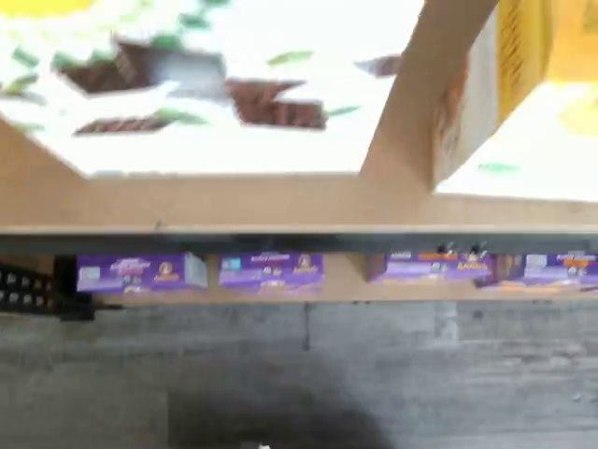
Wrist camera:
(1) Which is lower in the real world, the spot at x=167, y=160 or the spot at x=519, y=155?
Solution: The one that's lower is the spot at x=167, y=160.
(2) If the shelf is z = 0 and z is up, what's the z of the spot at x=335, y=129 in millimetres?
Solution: Relative to the shelf, the height of the spot at x=335, y=129 is 67 millimetres.
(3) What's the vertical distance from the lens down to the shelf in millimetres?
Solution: The camera is 289 millimetres above the shelf.
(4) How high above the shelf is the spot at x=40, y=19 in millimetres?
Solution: The spot at x=40, y=19 is 151 millimetres above the shelf.
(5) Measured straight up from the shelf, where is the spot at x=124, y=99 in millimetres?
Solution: The spot at x=124, y=99 is 101 millimetres above the shelf.
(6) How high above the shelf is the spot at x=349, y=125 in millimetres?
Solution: Measured up from the shelf, the spot at x=349, y=125 is at 71 millimetres.
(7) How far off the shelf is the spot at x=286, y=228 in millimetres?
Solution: The spot at x=286, y=228 is 0 millimetres above the shelf.
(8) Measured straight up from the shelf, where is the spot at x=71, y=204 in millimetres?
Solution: Relative to the shelf, the height of the spot at x=71, y=204 is 0 millimetres.
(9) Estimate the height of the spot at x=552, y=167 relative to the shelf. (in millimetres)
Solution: The spot at x=552, y=167 is 56 millimetres above the shelf.
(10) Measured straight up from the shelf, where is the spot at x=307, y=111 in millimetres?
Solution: Relative to the shelf, the height of the spot at x=307, y=111 is 89 millimetres.
